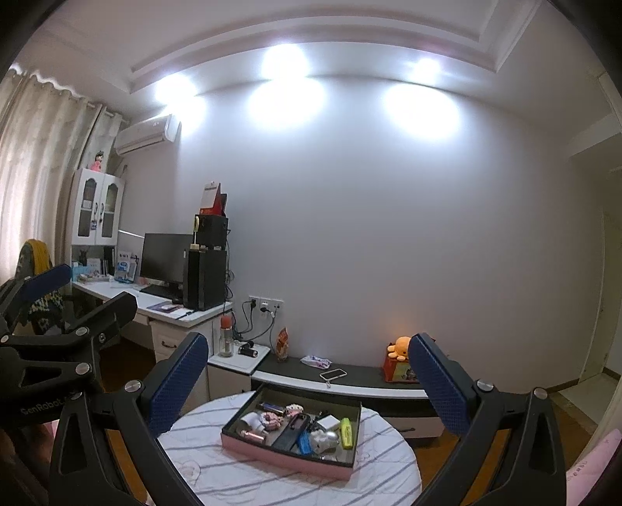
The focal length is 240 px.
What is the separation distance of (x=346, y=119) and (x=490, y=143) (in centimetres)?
116.9

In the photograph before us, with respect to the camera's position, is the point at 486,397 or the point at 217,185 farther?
the point at 217,185

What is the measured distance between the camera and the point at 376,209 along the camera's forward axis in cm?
146.6

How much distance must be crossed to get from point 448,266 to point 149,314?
6.214 ft

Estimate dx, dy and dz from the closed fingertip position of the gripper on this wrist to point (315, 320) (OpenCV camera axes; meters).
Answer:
(0.060, 0.316, 1.434)

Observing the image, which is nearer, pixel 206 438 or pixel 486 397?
pixel 486 397

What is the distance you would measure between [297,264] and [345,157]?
793 millimetres

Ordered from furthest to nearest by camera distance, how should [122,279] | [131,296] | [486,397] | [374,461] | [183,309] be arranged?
[122,279], [183,309], [374,461], [131,296], [486,397]

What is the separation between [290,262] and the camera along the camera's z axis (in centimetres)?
157.4

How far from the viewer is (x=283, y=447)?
40.8cm

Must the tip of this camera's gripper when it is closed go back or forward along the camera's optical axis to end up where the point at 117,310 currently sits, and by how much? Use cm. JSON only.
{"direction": "back", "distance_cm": 2.7}

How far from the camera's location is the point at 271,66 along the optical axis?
1.380 metres

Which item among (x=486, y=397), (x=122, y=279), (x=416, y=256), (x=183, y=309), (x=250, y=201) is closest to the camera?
(x=486, y=397)

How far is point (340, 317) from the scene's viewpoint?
1534 millimetres

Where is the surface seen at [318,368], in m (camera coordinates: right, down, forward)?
(0.080, 0.652, 1.453)

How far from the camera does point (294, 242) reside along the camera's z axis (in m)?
1.564

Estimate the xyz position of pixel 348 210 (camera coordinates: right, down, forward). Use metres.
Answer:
(0.271, -0.360, 1.496)

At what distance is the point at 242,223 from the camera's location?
162.4 cm

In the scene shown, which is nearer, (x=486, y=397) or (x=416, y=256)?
(x=486, y=397)

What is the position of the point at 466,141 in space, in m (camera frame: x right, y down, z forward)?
(1.198, -0.933, 1.319)

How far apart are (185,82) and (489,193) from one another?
2.656 m

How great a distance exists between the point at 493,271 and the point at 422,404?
103.9 cm

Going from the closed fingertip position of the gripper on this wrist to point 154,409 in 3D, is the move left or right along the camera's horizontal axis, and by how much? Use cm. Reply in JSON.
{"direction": "left", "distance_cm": 5.4}

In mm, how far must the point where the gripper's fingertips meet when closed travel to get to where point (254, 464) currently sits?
448

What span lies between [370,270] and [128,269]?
2.088 metres

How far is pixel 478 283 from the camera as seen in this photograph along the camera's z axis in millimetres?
1360

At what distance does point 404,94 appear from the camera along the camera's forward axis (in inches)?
54.37
